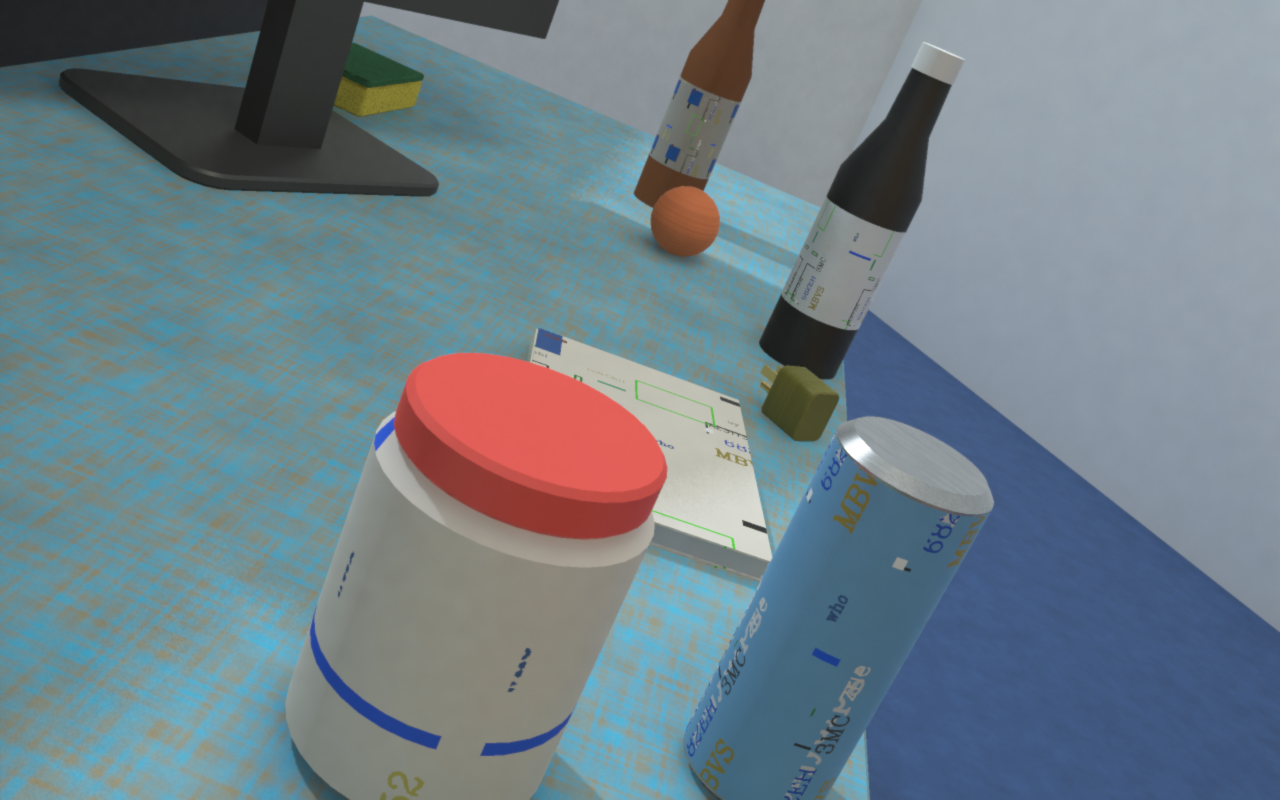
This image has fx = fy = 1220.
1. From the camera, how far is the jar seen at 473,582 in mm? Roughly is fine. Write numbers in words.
three hundred ten millimetres
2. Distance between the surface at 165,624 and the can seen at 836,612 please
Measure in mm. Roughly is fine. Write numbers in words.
two hundred ten millimetres
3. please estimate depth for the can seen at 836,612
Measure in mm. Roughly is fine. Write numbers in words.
three hundred seventy-four millimetres
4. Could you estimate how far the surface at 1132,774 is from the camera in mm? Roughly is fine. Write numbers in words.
two thousand two hundred fifty-three millimetres
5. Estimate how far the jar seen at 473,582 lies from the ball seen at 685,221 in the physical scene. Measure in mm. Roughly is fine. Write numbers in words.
six hundred eighty-seven millimetres
